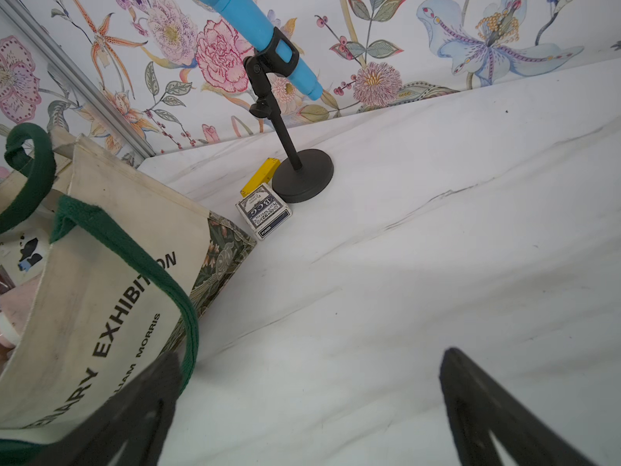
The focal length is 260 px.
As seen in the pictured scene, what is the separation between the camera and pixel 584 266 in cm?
23.9

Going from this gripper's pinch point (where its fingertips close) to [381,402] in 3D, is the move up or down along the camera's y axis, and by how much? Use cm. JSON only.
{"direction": "down", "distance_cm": 9.1}

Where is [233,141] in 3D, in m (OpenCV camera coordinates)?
(-0.190, -0.212, 0.634)

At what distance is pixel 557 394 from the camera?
0.659ft

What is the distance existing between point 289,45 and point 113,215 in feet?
0.90

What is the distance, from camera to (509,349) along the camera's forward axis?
22.5 centimetres

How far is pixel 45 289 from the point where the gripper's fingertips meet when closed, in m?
0.18

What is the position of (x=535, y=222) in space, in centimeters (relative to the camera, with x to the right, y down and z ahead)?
(23.4, -1.1, 27.5)

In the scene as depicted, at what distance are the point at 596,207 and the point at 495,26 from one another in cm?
28.8

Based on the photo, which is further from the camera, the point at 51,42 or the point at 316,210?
the point at 51,42

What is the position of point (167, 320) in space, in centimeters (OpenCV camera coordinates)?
(-13.3, 7.5, 24.2)

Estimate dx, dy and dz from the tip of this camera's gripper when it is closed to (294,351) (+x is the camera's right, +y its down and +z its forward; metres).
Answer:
(-0.017, 0.072, 0.190)

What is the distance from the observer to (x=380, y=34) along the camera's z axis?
1.390ft

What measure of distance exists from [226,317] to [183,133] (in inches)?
22.79

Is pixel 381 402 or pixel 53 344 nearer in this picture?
pixel 53 344

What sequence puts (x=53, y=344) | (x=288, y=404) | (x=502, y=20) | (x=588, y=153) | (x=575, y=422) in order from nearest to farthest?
(x=53, y=344), (x=575, y=422), (x=288, y=404), (x=588, y=153), (x=502, y=20)

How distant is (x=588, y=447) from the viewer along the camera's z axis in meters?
0.18

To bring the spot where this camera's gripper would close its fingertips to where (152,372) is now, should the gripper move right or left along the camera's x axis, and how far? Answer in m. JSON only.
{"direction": "left", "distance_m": 0.049}

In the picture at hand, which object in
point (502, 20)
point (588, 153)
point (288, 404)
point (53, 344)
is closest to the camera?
point (53, 344)

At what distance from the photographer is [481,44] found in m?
0.40

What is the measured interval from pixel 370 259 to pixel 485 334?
0.13 meters

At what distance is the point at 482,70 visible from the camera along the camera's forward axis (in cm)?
42.8

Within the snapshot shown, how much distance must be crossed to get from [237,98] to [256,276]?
1.383 feet

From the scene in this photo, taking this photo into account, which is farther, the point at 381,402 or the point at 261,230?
the point at 261,230

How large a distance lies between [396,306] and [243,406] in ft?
0.61

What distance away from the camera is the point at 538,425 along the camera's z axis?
0.07 m

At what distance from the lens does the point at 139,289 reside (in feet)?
0.71
